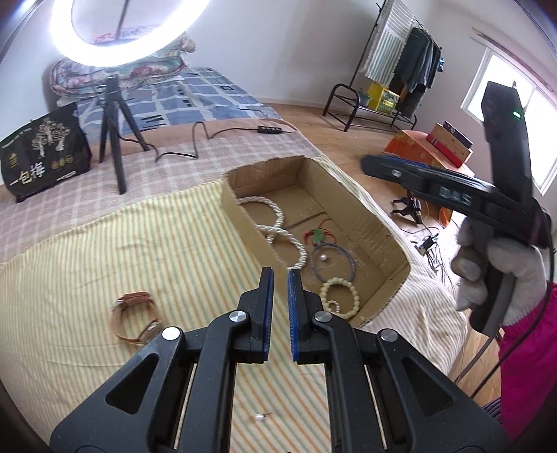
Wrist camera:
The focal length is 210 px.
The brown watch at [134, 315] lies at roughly 18 cm from the camera.
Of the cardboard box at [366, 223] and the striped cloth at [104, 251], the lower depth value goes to the striped cloth.
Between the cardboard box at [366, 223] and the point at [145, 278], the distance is 32 cm.
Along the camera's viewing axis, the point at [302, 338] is 7 cm out.
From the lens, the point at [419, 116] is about 225 cm away.
